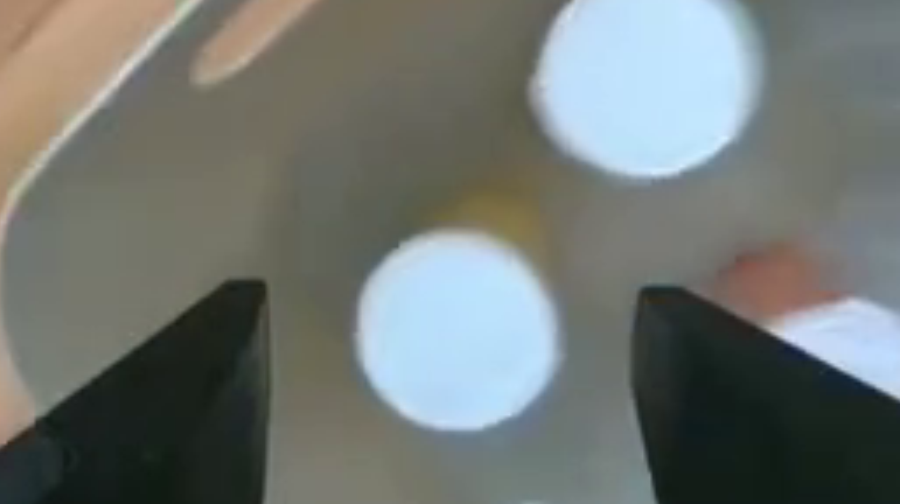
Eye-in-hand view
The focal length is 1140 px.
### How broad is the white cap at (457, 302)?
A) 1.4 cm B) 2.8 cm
B) 2.8 cm

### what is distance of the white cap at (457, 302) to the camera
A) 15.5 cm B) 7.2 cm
A) 15.5 cm

